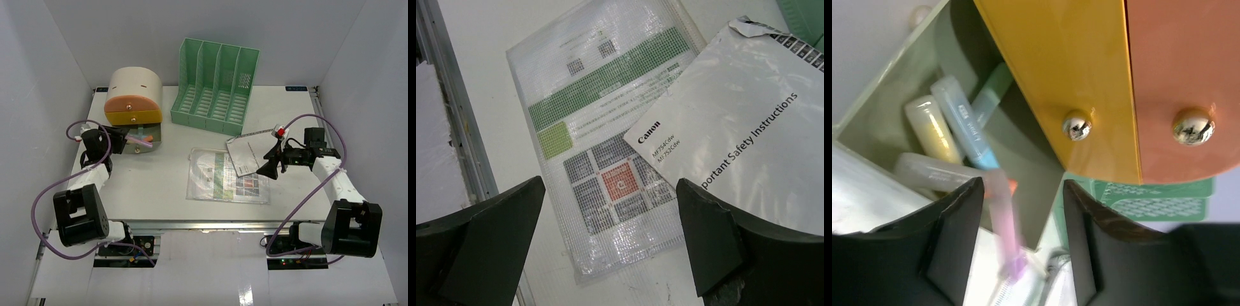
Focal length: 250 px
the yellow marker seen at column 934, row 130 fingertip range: 3.4 inches
